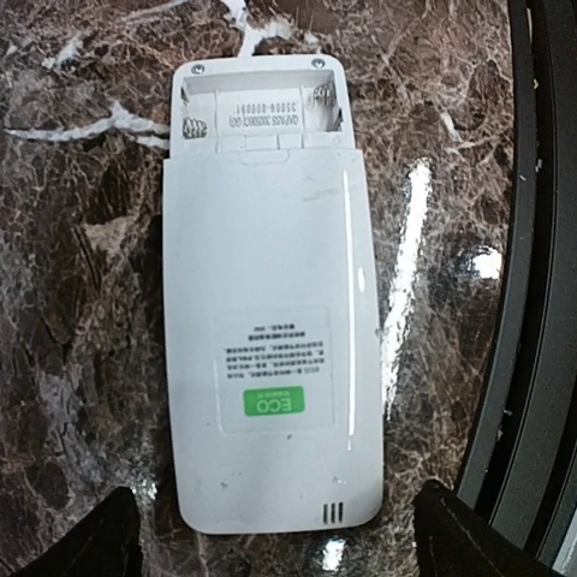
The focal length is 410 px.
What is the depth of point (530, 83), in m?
0.125
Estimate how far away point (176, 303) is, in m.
0.102
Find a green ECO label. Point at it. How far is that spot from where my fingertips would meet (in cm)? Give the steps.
Where the fingertips would meet: pixel (278, 508), depth: about 9.2 cm
Green ECO label: pixel (287, 399), depth: about 9.9 cm
Forward = object depth - fingertip depth = 9.9 - 9.2 = 0.7 cm
Right of the fingertips: about 0.2 cm
Down from the fingertips: about -2.7 cm
Distance = sqrt(forward^2 + right^2 + down^2) = sqrt(0.7^2 + 0.2^2 + (-2.7)^2) = 2.8 cm
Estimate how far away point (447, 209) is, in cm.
12.1
